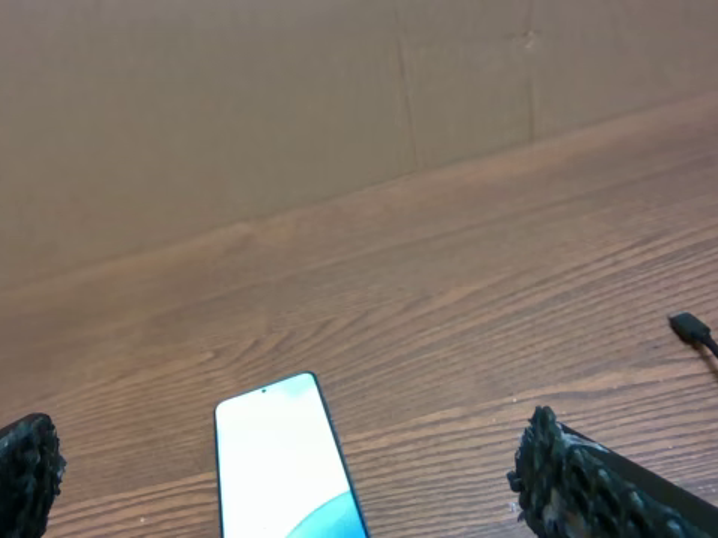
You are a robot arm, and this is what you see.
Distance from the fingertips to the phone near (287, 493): 19 centimeters.
